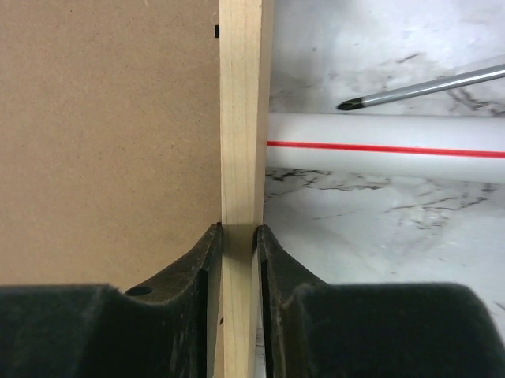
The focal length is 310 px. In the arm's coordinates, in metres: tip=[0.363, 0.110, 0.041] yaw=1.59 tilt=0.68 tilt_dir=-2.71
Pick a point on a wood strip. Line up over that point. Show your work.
Wood strip: at (246, 20)
Where the gripper would land: (243, 231)
Offset right in the picture: about 0.013 m
Offset up in the picture: about 0.086 m
Picture right, in the arm's axes = (cos(yaw), sin(yaw)) = (cos(1.59), sin(1.59)) = (-0.019, 1.000)
Picture up, in the arm's axes = (-sin(yaw), cos(yaw)) = (-1.000, -0.019)
Move = offset right * picture right + offset up * picture up = 0.013 * (-0.019, 1.000) + 0.086 * (-1.000, -0.019) = (-0.086, 0.011) m
Goal = tip + move = (0.363, 0.110) + (-0.086, 0.011) = (0.277, 0.121) m
Distance to move = sqrt((-0.086)^2 + 0.011^2) = 0.087 m
Already lined up (within 0.02 m)? 0.087 >= 0.02, so no
